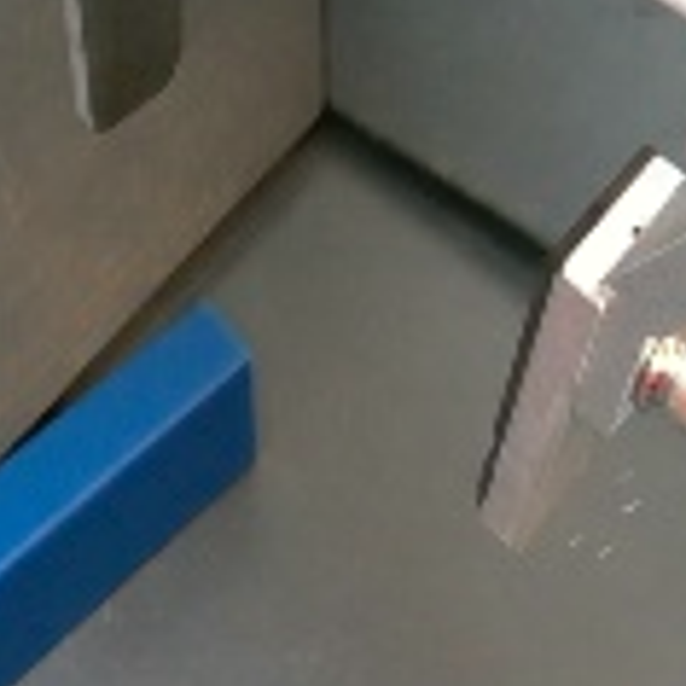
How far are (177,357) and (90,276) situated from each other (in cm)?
4.7

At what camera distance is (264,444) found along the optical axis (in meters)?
0.248

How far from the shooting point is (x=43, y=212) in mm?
244

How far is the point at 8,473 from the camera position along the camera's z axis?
0.658 ft

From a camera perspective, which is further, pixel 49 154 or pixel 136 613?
pixel 49 154

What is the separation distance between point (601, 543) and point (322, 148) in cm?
13.5

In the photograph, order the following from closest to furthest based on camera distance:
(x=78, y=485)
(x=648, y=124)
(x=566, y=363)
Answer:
(x=566, y=363) → (x=78, y=485) → (x=648, y=124)

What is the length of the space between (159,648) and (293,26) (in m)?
0.161

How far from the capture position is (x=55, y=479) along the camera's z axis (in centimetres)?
20.0

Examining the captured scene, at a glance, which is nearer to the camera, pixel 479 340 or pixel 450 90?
pixel 479 340

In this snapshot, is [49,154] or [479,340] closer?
[49,154]

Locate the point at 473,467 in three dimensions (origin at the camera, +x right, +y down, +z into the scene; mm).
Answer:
(34, 25, 246)

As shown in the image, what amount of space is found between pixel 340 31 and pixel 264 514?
0.438 ft

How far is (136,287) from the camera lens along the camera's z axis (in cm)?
26.1

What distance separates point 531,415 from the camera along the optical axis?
0.400 ft

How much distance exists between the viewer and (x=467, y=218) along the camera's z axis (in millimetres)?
296

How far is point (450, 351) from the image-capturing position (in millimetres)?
267

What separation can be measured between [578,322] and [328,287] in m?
0.172

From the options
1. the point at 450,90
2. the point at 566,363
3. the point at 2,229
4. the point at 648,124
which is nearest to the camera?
the point at 566,363

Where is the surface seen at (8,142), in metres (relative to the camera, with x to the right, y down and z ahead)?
(-0.089, -0.040, 0.239)

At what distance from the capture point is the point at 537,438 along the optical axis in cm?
12.2

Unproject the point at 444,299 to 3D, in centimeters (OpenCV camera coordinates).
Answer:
(3.0, -0.9, 27.8)
